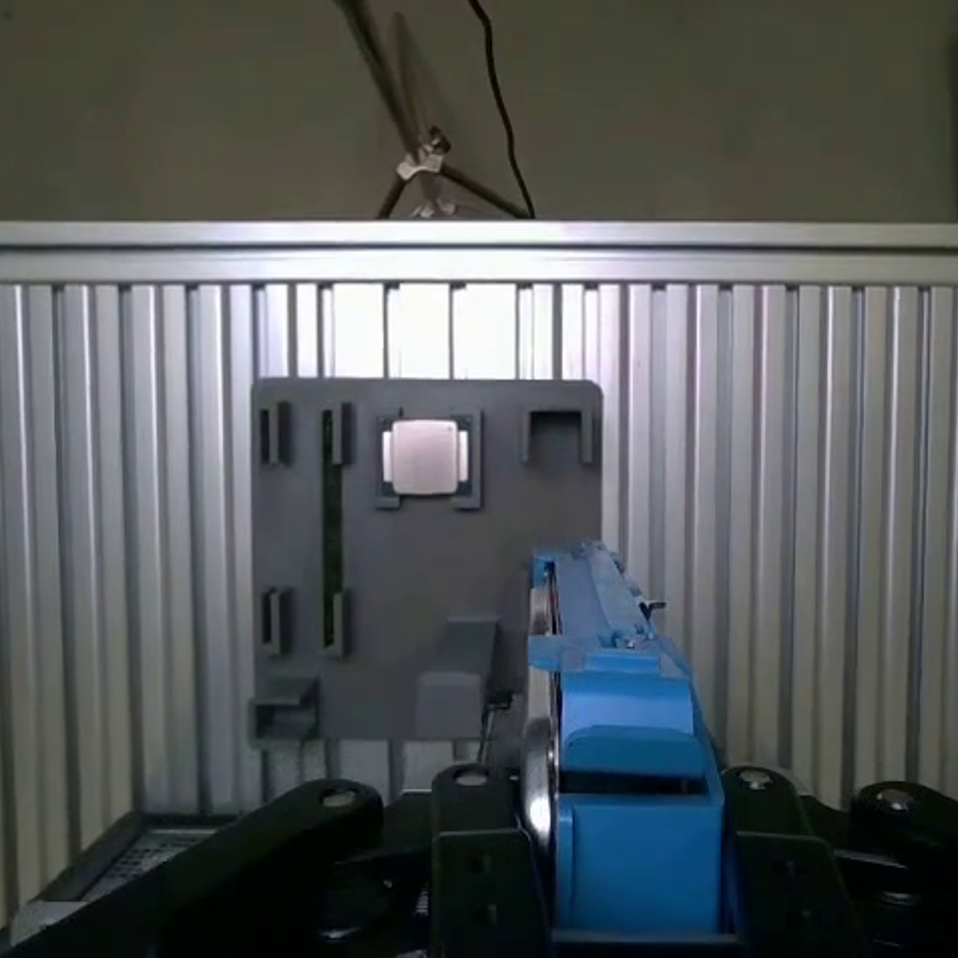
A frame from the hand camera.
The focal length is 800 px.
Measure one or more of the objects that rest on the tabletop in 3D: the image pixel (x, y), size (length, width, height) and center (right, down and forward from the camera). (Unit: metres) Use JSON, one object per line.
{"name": "gray plastic board", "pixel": [398, 525], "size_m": [0.208, 0.200, 0.142], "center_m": [-0.034, 0.049, 0.405]}

